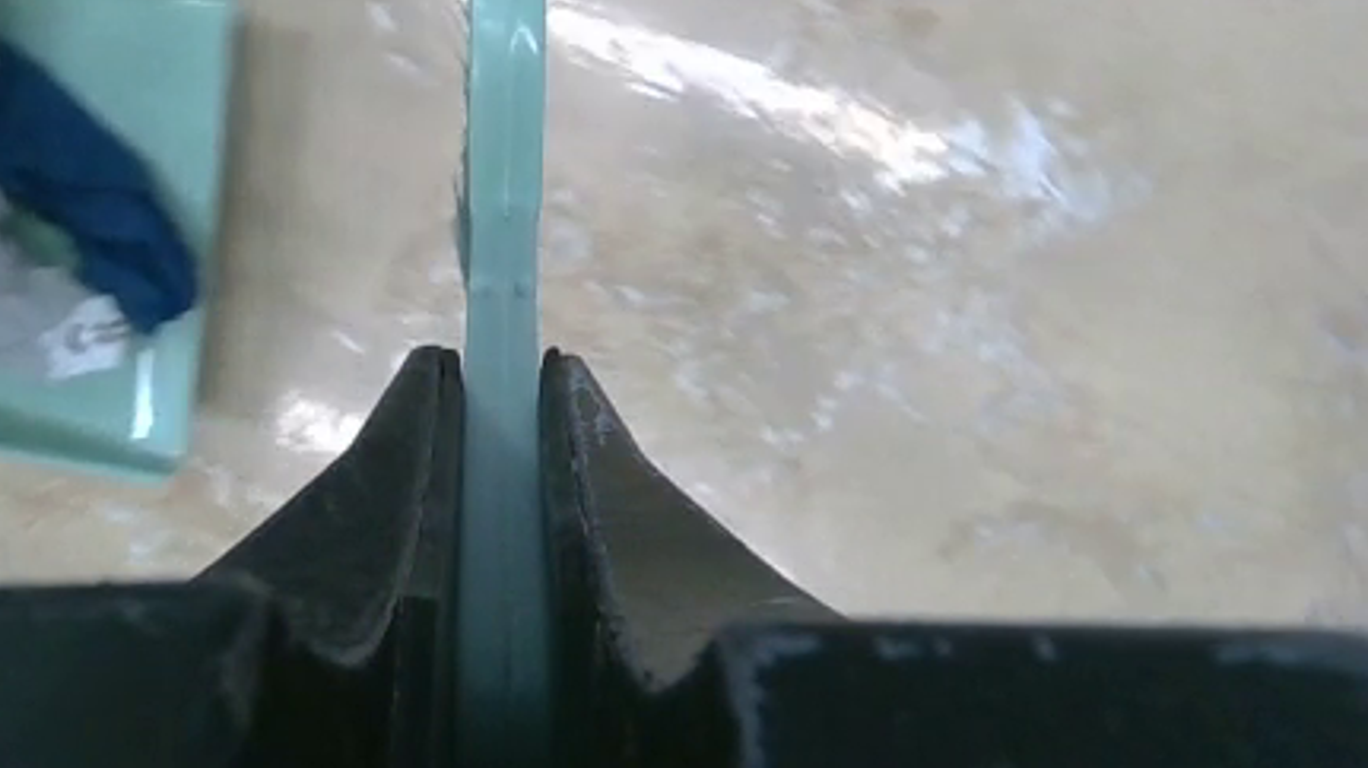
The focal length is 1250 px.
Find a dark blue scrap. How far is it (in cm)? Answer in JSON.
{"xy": [36, 144], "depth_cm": 36.6}
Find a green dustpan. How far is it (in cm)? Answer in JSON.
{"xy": [134, 36], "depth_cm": 37.5}
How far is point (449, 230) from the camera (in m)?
0.382
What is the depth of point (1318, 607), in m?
0.383
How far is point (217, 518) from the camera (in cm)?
39.1
